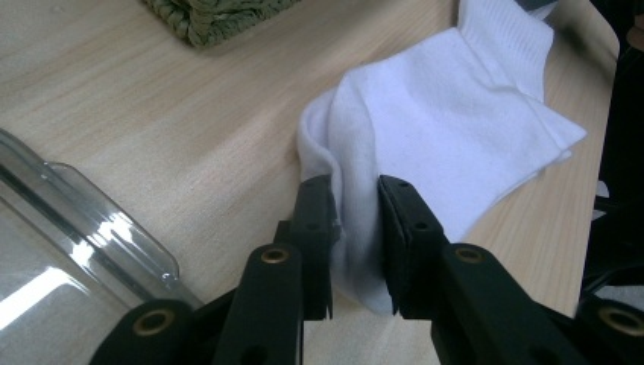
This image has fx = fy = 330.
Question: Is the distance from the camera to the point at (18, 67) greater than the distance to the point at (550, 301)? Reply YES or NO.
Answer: NO

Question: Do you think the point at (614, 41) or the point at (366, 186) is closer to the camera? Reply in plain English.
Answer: the point at (366, 186)

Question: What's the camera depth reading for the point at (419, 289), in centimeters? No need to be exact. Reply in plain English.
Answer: 7 centimetres.

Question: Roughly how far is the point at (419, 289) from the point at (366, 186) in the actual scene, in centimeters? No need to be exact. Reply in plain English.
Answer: It's about 3 centimetres.

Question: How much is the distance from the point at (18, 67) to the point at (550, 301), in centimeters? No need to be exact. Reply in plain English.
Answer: It's about 22 centimetres.

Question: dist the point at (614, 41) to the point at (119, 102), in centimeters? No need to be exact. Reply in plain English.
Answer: That's roughly 44 centimetres.

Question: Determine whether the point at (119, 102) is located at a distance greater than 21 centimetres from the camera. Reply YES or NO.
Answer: NO

